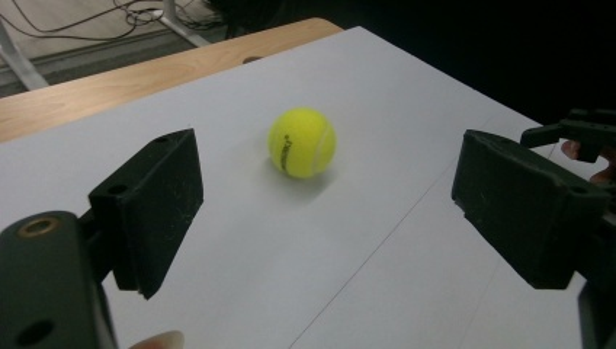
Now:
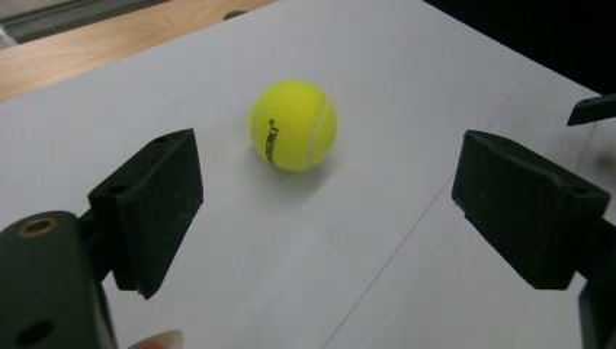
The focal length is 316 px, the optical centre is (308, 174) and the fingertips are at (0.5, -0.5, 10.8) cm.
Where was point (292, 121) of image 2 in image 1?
[302, 136]
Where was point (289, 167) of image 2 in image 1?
[298, 174]
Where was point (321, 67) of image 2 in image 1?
[324, 101]
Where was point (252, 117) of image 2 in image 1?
[270, 133]
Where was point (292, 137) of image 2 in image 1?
[302, 149]
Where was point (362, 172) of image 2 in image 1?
[357, 181]
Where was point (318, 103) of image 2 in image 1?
[322, 124]
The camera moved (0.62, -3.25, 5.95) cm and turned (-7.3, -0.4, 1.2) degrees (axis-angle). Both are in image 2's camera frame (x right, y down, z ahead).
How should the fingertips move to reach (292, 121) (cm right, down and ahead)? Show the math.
Match in image 1: (302, 136)
Lens distortion: small
Without the rotation = (302, 136) rotated by (7.3, 0.4, -1.2) degrees = (303, 94)
Disparity in y = 94 − 121 = -27 px
Pixels from centre = 94 − 174 = -80 px
Depth = (focal length × move down − pixels from centre × move ahead) / disparity = (316 × (-3.25) − (-80) × 5.95) / (-27) = (-1027 − (-476)) / (-27) = -551 / (-27) = 20.4 cm
Right of the camera = (x − centre x) × depth / focal length = (292 − 308) × 20.4 / 316 = -1.0 cm
Down from the camera = (y − centre y) × depth / focal length = (121 − 174) × 20.4 / 316 = -3.4 cm
From the fingertips = (right, down, depth) − fingertips = (-1.0, -3.4, 20.4) − (0.5, -0.5, 10.8) = (-1.5, -2.9, 9.6) cm
Between the fingers? no
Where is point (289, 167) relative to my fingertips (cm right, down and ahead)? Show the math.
Match in image 1: (298, 174)
Lens distortion: small
Without the rotation = (298, 174) rotated by (7.3, 0.4, -1.2) degrees = (300, 134)
Disparity in y = 134 − 167 = -33 px
Pixels from centre = 134 − 174 = -40 px
Depth = (focal length × move down − pixels from centre × move ahead) / disparity = (316 × (-3.25) − (-40) × 5.95) / (-33) = (-1027 − (-238)) / (-33) = -789 / (-33) = 23.9 cm
Right of the camera = (x − centre x) × depth / focal length = (289 − 308) × 23.9 / 316 = -1.4 cm
Down from the camera = (y − centre y) × depth / focal length = (167 − 174) × 23.9 / 316 = -0.5 cm
From the fingertips = (right, down, depth) − fingertips = (-1.4, -0.5, 23.9) − (0.5, -0.5, 10.8) = (-1.9, 0.0, 13.1) cm
Between the fingers? no
